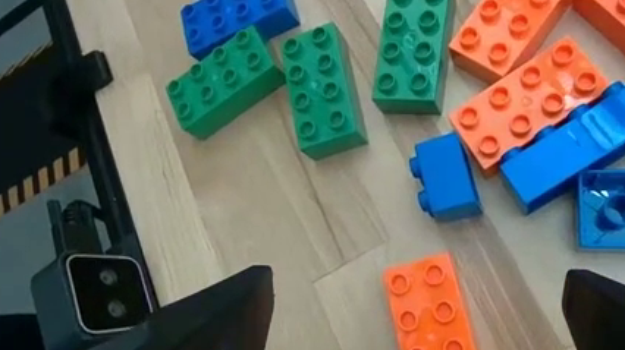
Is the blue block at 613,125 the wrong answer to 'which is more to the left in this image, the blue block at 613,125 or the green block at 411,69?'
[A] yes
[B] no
A
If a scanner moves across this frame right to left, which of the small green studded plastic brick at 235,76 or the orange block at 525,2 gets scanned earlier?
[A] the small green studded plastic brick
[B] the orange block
B
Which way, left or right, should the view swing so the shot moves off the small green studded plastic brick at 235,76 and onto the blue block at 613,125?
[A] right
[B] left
A
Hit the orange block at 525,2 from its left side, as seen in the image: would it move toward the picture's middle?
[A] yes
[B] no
B
